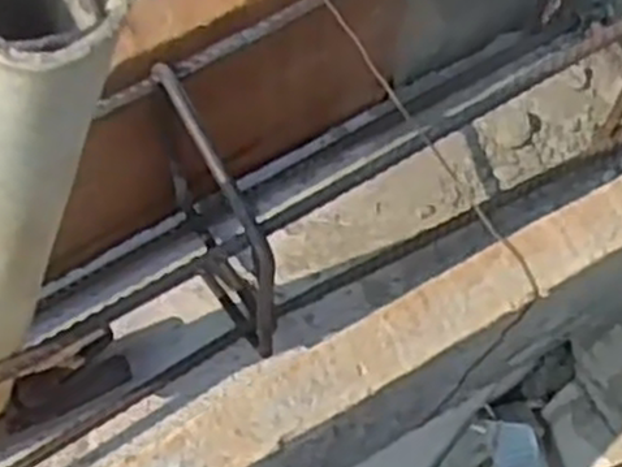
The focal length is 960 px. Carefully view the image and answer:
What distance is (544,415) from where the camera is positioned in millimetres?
635

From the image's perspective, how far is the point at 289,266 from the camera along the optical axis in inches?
15.14

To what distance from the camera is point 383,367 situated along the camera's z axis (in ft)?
0.798

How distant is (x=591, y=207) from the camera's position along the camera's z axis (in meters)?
0.262

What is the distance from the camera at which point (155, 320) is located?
376mm

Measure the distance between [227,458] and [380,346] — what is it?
0.047 meters

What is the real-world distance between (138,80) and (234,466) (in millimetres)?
121

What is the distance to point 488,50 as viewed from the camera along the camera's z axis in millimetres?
428

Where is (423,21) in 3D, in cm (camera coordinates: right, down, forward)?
(4.6, -8.6, 39.4)

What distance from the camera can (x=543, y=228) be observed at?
260 millimetres

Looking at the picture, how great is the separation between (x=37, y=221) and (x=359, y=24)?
187 mm

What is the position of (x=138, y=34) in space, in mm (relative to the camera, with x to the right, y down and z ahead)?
(-52, -60, 286)

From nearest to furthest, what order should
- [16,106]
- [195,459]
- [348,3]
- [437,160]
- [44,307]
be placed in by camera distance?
1. [16,106]
2. [195,459]
3. [348,3]
4. [44,307]
5. [437,160]

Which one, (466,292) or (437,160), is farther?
(437,160)

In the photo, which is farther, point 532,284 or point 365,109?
point 365,109

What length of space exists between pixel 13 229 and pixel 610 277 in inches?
9.86

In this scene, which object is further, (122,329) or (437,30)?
(437,30)

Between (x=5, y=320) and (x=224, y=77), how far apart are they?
5.02 inches

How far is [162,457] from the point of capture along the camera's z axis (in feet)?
0.754

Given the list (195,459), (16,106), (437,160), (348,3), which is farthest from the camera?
(437,160)

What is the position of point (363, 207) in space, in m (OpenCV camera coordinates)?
(0.022, -0.011, 0.397)

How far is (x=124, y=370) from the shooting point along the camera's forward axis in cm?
34.5

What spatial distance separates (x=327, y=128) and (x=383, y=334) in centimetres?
17.2
